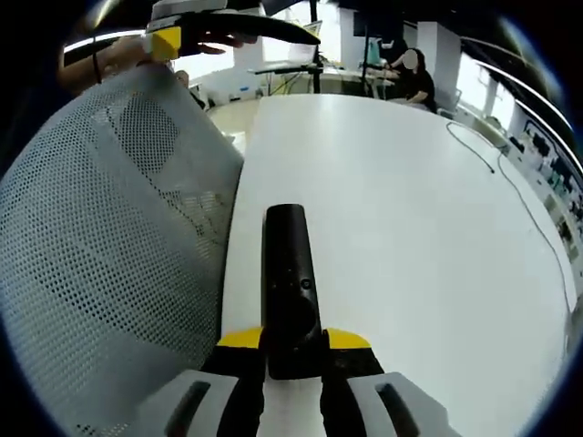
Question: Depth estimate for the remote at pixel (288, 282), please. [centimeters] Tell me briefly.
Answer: The remote at pixel (288, 282) appears at a camera distance of 13.7 cm.

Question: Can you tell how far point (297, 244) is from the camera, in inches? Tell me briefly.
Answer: The distance from the camera to point (297, 244) is 6.0 in.

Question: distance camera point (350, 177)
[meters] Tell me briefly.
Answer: Point (350, 177) has a depth from the camera of 0.237 m.

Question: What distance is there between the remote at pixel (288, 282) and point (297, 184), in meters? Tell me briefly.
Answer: The distance of the remote at pixel (288, 282) from point (297, 184) is about 0.135 m.

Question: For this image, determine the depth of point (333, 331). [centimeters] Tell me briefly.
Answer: The z-distance from the camera to point (333, 331) is 9.8 cm.

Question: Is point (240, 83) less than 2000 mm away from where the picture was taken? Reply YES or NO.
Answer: NO.

